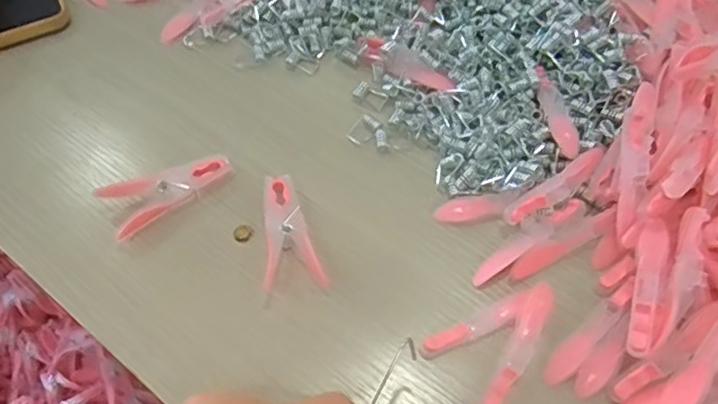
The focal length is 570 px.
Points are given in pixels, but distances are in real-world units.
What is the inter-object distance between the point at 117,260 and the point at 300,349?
0.402 ft

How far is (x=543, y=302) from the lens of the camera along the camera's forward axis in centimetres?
30.3

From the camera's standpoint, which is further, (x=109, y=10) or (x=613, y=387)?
(x=109, y=10)

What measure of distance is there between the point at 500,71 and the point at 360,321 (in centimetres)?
19.8

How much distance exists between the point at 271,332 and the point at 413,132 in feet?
0.515

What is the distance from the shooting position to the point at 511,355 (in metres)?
0.286

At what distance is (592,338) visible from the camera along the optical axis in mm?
295

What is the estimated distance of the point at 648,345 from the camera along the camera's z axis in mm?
277

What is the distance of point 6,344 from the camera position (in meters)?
0.733

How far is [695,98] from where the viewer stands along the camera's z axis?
0.341 m

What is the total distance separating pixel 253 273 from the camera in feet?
1.059

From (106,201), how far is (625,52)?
0.344m

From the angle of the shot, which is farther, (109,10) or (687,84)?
(109,10)

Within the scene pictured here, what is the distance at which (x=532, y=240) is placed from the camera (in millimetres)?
321

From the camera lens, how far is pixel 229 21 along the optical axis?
16.91 inches

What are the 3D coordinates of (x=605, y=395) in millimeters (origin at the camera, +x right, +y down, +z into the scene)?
(122, 96, 284)

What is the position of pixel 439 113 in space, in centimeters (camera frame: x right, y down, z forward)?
(5.3, -5.8, 37.7)

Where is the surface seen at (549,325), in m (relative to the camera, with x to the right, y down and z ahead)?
(0.100, 0.065, 0.301)

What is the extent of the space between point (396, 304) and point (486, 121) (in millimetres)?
134

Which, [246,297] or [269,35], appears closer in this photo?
[246,297]

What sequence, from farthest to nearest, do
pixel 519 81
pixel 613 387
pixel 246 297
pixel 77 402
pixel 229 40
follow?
1. pixel 77 402
2. pixel 229 40
3. pixel 519 81
4. pixel 246 297
5. pixel 613 387

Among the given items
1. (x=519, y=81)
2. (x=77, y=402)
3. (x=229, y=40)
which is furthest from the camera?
(x=77, y=402)

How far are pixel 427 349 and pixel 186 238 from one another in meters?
0.153
